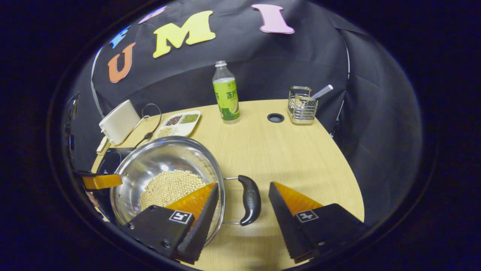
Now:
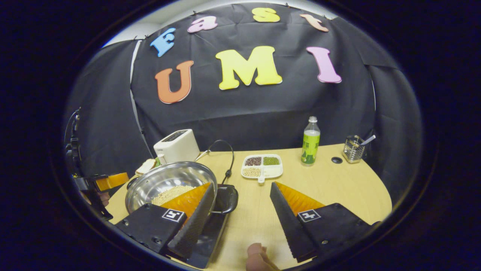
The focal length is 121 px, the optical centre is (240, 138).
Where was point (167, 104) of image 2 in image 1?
[115, 83]
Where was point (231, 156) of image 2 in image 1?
[159, 118]
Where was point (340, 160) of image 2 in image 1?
[281, 118]
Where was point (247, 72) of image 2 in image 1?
[179, 37]
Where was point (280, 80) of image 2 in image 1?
[213, 36]
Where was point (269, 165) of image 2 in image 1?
[185, 123]
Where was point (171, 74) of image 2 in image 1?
[118, 58]
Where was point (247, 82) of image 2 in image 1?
[178, 45]
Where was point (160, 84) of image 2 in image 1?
[110, 69]
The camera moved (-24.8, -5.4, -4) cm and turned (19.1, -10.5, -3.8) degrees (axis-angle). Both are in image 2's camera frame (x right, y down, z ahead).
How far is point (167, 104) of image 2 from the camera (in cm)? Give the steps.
Same point in image 1: (115, 83)
Lens distortion: too large to triangulate
Depth by eye ≈ 69.3 cm
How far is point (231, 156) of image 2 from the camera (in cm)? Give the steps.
Same point in image 1: (159, 118)
Lens distortion: too large to triangulate
Depth by eye ≈ 60.6 cm
